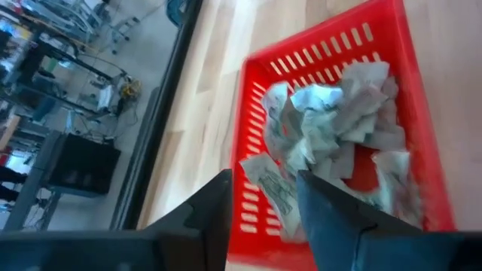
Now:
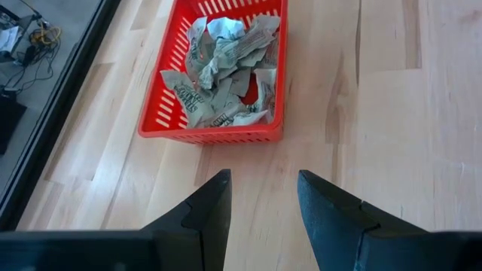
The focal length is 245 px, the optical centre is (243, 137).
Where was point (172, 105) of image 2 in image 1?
[257, 200]
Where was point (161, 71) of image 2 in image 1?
[241, 163]
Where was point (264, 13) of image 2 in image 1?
[360, 59]
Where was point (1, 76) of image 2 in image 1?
[103, 127]
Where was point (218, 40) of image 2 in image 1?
[307, 112]
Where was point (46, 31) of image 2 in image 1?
[130, 85]
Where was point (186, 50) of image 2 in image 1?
[263, 122]
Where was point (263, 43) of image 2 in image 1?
[371, 105]
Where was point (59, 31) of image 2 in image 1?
[140, 83]
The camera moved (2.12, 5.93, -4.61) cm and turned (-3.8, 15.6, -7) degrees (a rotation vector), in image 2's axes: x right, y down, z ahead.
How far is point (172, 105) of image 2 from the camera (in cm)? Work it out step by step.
Same point in image 1: (257, 200)
Lens distortion: small
Corrected for the turn = (257, 200) rotated by (3.8, -15.6, 7) degrees = (183, 181)
Shift in y = 181 - 105 = 76 px
Pixels from centre = 181 - 137 = 44 px
Depth = (focal length · move down - pixels from centre · move ahead) / shift = (245 · 5.93 - 44 · (-4.61)) / 76 = (1452.85 - (-202.84)) / 76 = 1655.69 / 76 = 21.8 cm
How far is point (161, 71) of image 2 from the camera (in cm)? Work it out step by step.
Same point in image 1: (241, 163)
Lens distortion: small
Corrected for the turn = (241, 163) rotated by (3.8, -15.6, 7) degrees = (170, 143)
Shift in y = 143 - 71 = 72 px
Pixels from centre = 143 - 137 = 6 px
Depth = (focal length · move down - pixels from centre · move ahead) / shift = (245 · 5.93 - 6 · (-4.61)) / 72 = (1452.85 - (-27.66)) / 72 = 1480.51 / 72 = 20.6 cm
